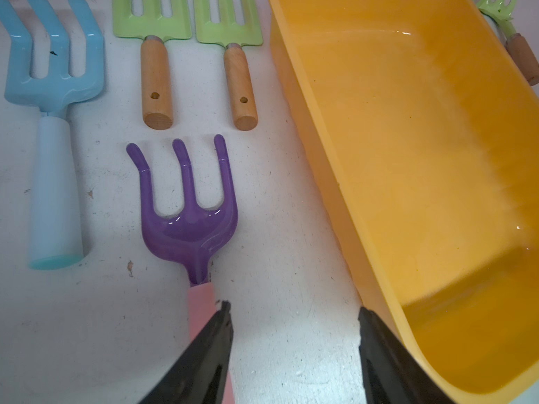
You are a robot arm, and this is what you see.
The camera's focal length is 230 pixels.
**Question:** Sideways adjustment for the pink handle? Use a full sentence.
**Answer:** To be in line with the pink handle, the fingertips should slide 63 mm to the left.

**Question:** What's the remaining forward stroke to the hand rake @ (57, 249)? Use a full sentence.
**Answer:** The along-axis distance from the fingertips to the hand rake @ (57, 249) works out to 52 mm.

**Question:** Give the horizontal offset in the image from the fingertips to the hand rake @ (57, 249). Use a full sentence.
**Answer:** The side offset from the fingertips to the hand rake @ (57, 249) works out to 146 mm to the left.

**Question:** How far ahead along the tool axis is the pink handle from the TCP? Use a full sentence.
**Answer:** In the gripper's forward direction, the gap from the tips to the pink handle measures 51 mm.

